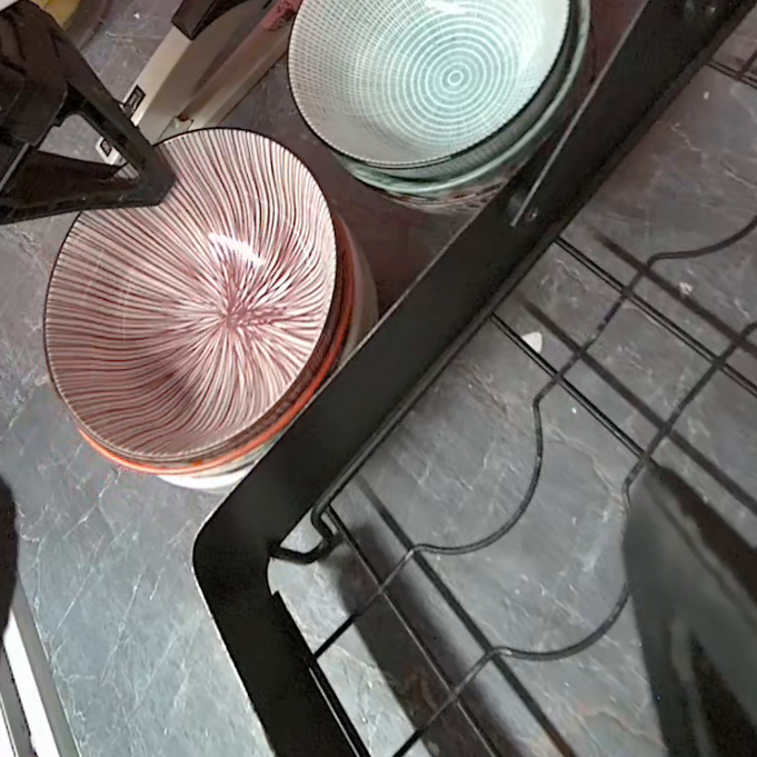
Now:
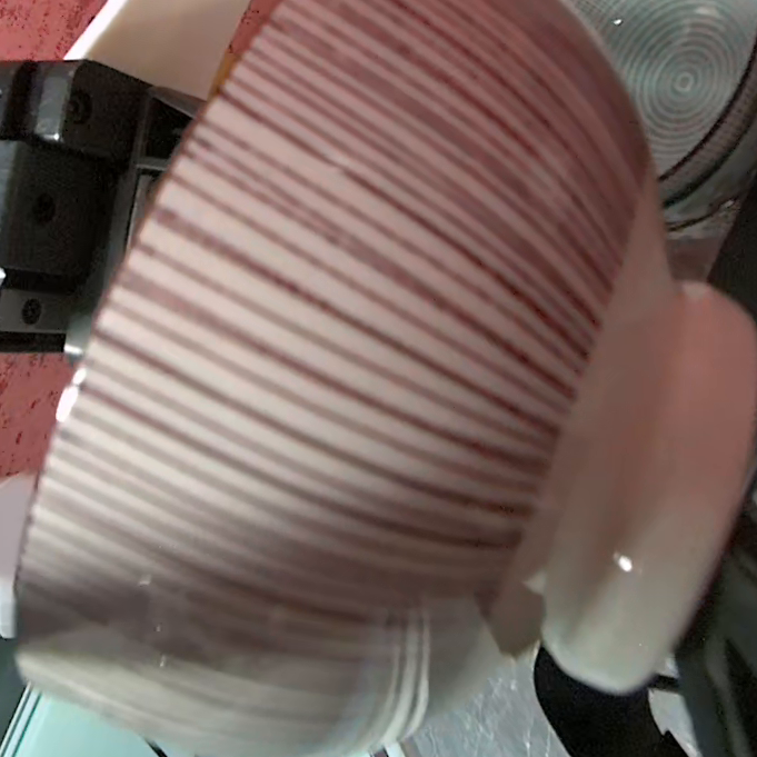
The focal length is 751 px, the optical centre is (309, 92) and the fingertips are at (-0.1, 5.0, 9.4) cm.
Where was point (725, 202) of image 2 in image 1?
[472, 194]
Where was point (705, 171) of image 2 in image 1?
[466, 167]
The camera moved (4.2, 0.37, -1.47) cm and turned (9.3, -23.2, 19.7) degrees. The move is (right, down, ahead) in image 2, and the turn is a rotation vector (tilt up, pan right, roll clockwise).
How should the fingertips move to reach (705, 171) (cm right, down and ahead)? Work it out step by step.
Match in image 1: (466, 167)
Lens distortion: small
Corrected for the turn = (466, 167) rotated by (-9.3, 23.2, -19.7) degrees = (885, 189)
Parallax in x = 885 - 705 = 180 px
Pixels from centre = 885 - 309 = 576 px
Depth = (focal length * move right - pixels from centre * move ahead) / parallax = (751 * 4.2 - 576 * (-1.47)) / 180 = (3154.2 - (-846.72)) / 180 = 4000.92 / 180 = 22.2 cm
Right of the camera = (x - centre x) * depth / focal length = (705 - 309) * 22.2 / 751 = 11.7 cm
Down from the camera = (y - centre y) * depth / focal length = (171 - 92) * 22.2 / 751 = 2.3 cm
Offset = (right, down, depth) - fingertips = (11.7, 2.3, 22.2) - (-0.1, 5.0, 9.4) = (11.8, -2.7, 12.8) cm
Between the fingers? no
